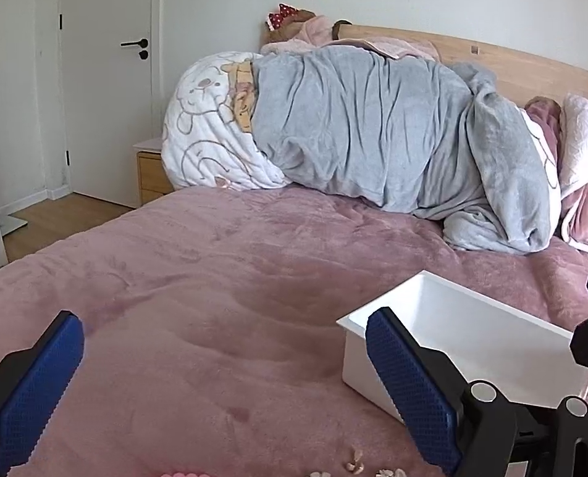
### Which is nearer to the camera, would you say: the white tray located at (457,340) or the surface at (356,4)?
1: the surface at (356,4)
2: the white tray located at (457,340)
2

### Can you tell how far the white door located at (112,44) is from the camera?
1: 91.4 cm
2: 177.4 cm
2

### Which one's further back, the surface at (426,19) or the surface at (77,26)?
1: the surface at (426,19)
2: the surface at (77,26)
2

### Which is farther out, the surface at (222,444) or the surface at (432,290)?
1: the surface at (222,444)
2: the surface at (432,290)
2

